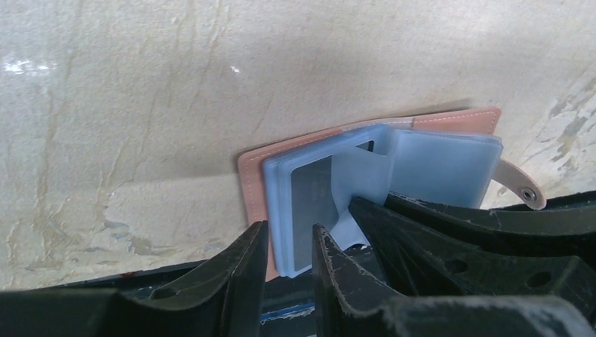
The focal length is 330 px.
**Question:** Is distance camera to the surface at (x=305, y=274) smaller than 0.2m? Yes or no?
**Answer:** no

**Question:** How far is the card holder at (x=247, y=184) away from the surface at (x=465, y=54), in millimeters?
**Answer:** 141mm

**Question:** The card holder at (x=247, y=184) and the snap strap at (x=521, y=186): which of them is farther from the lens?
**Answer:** the snap strap

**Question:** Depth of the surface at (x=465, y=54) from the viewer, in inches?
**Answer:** 7.1in

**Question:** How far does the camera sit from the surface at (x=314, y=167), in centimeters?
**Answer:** 17.8cm

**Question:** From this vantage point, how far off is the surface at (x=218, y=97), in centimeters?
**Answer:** 14.3cm

